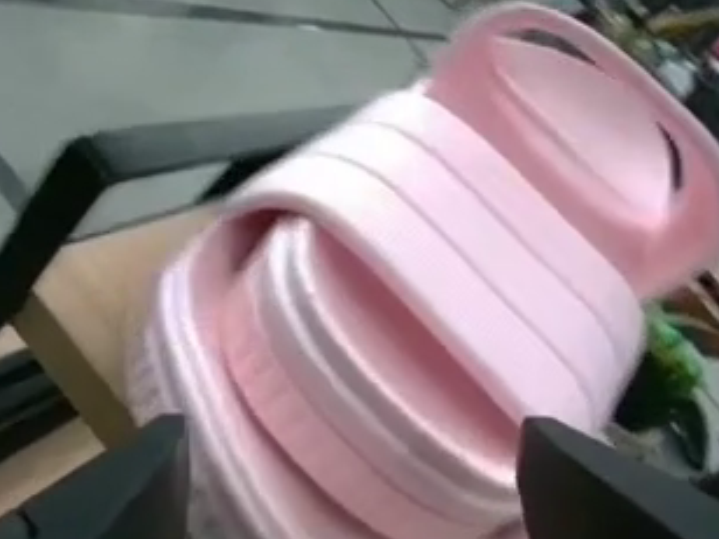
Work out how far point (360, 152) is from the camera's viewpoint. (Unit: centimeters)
17
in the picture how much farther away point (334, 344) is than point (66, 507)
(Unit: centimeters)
6
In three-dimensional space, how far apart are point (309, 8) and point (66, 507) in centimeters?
387
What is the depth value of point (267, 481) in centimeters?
13
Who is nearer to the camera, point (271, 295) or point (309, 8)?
point (271, 295)
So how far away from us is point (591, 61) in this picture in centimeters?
22
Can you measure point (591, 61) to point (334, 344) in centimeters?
13
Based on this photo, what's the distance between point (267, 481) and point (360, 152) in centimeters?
8
